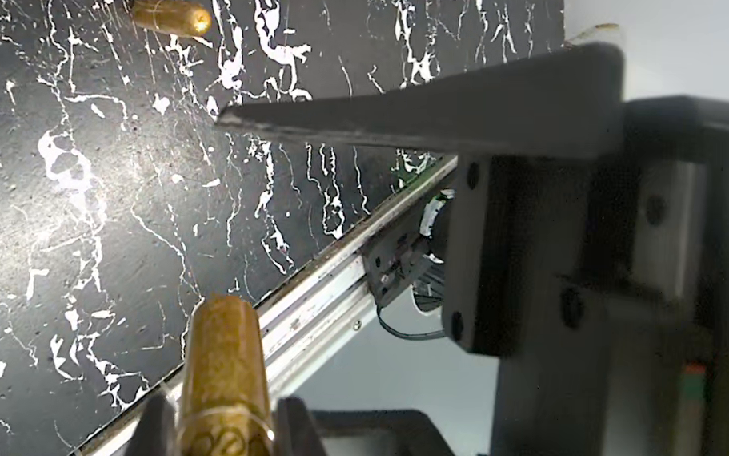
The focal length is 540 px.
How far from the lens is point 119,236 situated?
33.3 centimetres

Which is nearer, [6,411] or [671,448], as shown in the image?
[671,448]

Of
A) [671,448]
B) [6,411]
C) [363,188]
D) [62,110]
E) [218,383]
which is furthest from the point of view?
[363,188]

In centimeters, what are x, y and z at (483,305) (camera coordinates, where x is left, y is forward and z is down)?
(-2.8, 15.4, 1.7)

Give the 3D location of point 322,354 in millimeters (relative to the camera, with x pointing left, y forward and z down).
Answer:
(45, 520, 104)

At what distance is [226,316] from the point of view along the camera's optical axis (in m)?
0.12

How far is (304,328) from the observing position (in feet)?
1.62

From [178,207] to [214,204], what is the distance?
29mm

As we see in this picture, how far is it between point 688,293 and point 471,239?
0.162 feet

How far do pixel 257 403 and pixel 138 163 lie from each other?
268 millimetres

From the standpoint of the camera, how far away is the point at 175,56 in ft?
1.05

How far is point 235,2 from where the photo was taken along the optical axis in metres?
0.34

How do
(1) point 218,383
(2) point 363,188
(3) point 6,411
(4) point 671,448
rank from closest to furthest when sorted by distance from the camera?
(1) point 218,383 < (4) point 671,448 < (3) point 6,411 < (2) point 363,188

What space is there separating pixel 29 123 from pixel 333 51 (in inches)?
9.23

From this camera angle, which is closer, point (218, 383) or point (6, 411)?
point (218, 383)

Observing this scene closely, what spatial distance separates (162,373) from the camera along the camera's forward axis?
1.303 ft

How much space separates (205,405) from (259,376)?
0.01m

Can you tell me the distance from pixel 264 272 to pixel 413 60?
220mm

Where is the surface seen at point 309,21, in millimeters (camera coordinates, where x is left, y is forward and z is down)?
(42, 389, -146)

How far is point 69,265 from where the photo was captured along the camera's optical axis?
0.31m

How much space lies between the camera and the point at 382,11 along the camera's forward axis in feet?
1.45

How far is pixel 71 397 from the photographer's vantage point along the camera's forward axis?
1.139ft
